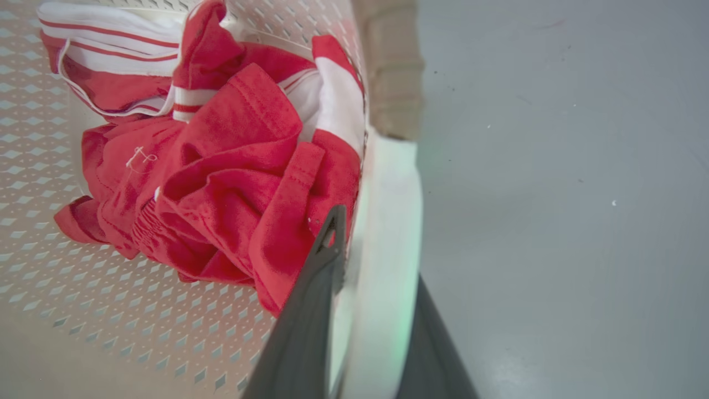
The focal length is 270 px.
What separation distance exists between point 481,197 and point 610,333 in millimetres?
163

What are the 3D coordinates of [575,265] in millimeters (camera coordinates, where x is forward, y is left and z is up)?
(216, -180, -55)

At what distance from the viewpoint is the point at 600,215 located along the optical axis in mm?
205

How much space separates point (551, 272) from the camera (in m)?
0.220

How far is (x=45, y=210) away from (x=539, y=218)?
0.409 m

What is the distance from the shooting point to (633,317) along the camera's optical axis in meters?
0.217

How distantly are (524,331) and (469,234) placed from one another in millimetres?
102

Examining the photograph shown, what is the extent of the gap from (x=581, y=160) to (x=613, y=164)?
0.075 feet

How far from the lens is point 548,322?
0.228 metres

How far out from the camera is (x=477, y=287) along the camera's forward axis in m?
0.236

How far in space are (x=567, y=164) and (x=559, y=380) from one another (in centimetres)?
19.1

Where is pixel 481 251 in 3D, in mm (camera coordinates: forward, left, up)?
(228, -107, -46)

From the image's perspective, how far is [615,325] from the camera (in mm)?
220

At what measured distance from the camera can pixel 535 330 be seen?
232mm

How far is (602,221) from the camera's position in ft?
0.675

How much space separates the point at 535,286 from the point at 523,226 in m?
0.054

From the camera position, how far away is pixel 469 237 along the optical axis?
0.227 meters

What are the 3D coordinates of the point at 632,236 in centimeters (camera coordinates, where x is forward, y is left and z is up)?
(20.4, -21.8, -3.0)
